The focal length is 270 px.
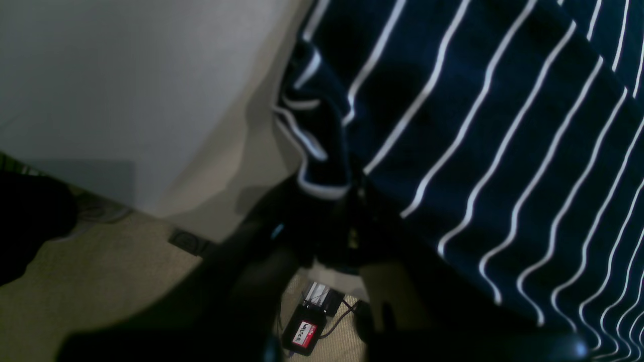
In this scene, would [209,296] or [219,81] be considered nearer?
[209,296]

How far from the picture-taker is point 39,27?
9.2 cm

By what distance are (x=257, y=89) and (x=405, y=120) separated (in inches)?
2.47

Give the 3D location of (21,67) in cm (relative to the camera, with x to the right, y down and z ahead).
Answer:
(-10.7, -4.1, 9.3)

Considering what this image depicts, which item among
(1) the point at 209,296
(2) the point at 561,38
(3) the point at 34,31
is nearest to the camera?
(1) the point at 209,296

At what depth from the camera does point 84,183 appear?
10.0 cm

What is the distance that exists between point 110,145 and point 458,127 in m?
0.14

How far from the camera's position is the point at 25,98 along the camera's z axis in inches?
3.70

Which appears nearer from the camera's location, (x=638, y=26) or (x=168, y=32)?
(x=168, y=32)

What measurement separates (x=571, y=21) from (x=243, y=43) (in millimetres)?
156

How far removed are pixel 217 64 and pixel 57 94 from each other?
5.7cm

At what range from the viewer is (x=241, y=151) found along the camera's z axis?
108mm

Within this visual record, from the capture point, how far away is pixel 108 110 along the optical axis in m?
0.10

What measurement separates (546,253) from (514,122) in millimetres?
82

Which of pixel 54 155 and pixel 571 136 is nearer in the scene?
pixel 54 155

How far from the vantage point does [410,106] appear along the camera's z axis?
0.381 feet

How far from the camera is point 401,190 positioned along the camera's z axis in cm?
12.5

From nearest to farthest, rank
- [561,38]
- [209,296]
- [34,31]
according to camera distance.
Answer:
[209,296] → [34,31] → [561,38]

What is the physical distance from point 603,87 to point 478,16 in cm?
8.6

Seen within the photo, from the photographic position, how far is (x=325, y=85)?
0.348 feet

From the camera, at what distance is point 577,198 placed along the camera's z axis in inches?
6.04

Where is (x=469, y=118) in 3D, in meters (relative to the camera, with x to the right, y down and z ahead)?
(0.065, -0.030, 0.124)

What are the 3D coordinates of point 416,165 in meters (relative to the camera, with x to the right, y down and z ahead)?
(0.040, -0.008, 0.123)
